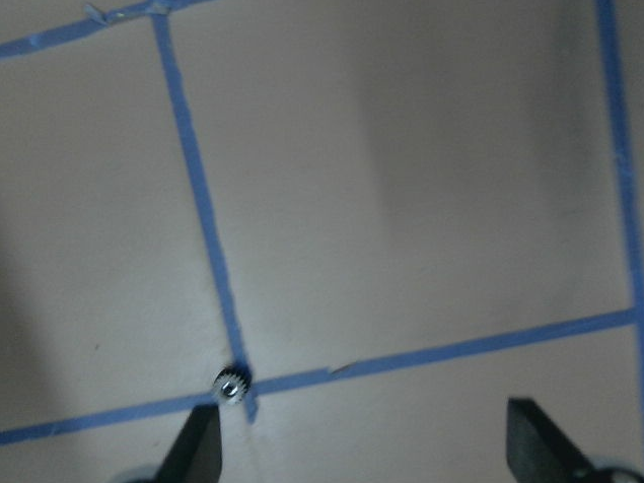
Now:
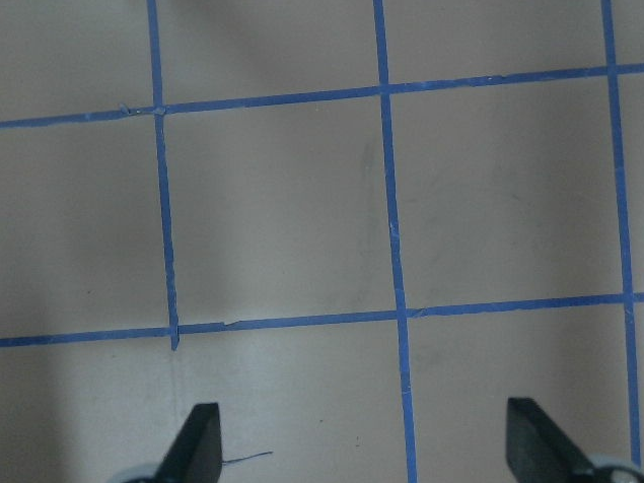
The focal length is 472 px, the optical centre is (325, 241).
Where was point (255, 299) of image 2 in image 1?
[378, 323]
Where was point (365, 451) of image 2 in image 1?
out of view
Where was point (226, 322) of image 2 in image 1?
[332, 367]
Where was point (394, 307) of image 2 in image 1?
[627, 305]
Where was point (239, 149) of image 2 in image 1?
[316, 58]
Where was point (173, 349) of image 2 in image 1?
[251, 423]
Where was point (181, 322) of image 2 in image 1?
[255, 376]
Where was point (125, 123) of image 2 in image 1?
[101, 41]
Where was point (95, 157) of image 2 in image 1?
[61, 113]
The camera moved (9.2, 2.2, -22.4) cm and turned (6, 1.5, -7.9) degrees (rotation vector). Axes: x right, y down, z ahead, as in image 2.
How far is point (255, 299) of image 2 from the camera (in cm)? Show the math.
In image 1: (378, 323)
Lens distortion: small
Without the rotation = (378, 323) rotated by (-6, -1.5, 7.9) degrees = (351, 381)
Parallax in x = 351 - 255 = 96 px
Pixels from centre = 351 - 325 = 26 px
Depth = (focal length × move right - pixels from centre × move ahead) / parallax = (472 × 9.2 - 26 × (-22.4)) / 96 = (4342.4 - (-582.4)) / 96 = 4924.8 / 96 = 51.3 cm
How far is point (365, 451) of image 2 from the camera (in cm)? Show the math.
In image 1: out of view, so can't triangulate
Depth by eye ≈ 50.9 cm
